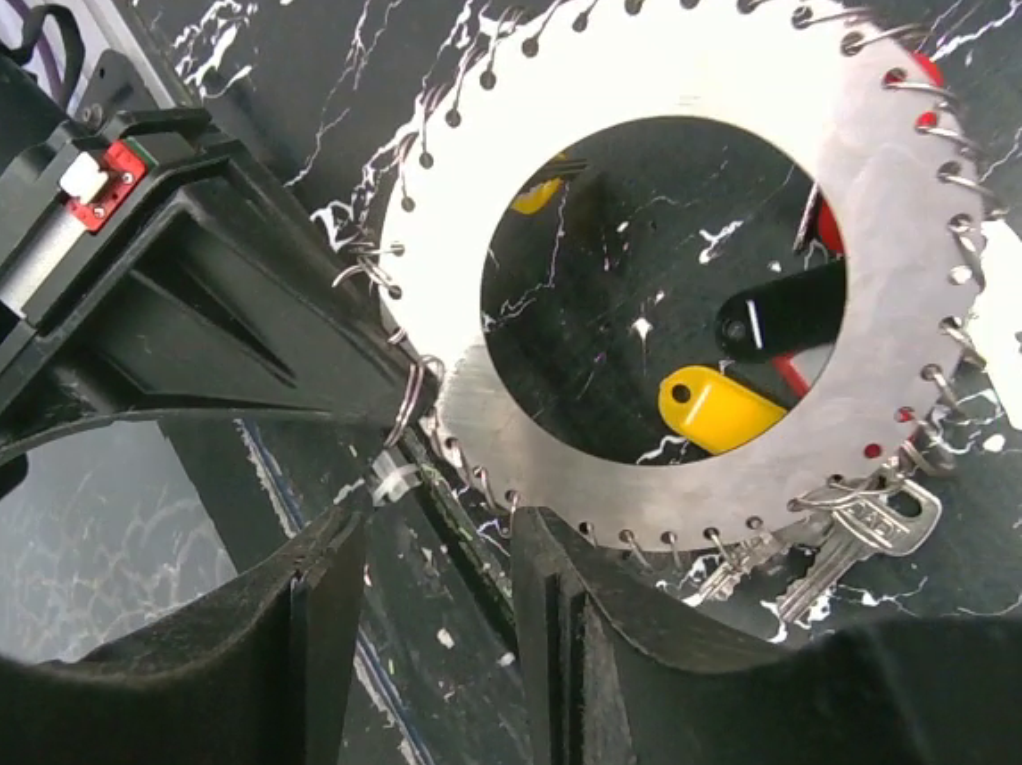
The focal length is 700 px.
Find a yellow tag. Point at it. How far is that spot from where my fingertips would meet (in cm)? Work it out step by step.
Where the fingertips would meet: at (414, 506), depth ≈ 14.9 cm
Yellow tag: at (707, 407), depth ≈ 18.3 cm
Forward = object depth − fingertip depth = 18.3 − 14.9 = 3.4 cm
Right of the fingertips ≈ 7.5 cm
Down from the fingertips ≈ -2.2 cm
Straight-line distance = √(forward² + right² + down²) = √(3.4² + 7.5² + (-2.2)²) = 8.5 cm
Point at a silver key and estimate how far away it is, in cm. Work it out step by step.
Location: (846, 550)
Edge pixels: (780, 615), (857, 538)
Apparent size = √((857 − 780)² + (615 − 538)²) = 109 px
True size ≈ 3.1 cm
Depth = focal length × true size ÷ apparent size = 700 × 3.1 ÷ 109 = 19.9 cm
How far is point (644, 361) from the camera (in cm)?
22.7
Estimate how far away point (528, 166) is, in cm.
16.2
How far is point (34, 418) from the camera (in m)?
0.179
